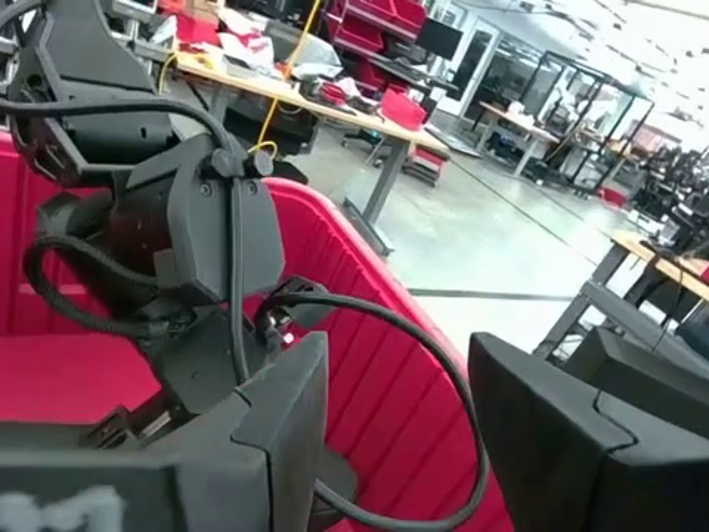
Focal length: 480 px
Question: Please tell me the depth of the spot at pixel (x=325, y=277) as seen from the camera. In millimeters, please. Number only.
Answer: 484

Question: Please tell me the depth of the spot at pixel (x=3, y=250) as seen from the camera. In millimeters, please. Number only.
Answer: 405

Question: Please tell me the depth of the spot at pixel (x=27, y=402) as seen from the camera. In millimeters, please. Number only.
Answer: 406

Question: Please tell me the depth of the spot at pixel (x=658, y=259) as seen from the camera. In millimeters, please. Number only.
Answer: 2279

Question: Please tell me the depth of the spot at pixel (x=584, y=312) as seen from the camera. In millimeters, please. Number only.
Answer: 2551

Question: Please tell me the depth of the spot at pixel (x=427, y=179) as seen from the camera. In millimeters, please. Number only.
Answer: 4770

